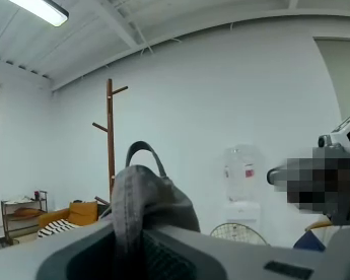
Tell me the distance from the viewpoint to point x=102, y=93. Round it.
Maybe 204cm.
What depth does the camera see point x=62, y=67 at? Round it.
I'd say 198cm.
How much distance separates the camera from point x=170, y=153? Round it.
About 169cm from the camera.
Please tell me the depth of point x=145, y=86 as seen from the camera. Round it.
That's 188cm.
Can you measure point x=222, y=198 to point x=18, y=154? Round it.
It's about 289cm.
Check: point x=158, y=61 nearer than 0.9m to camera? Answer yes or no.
no
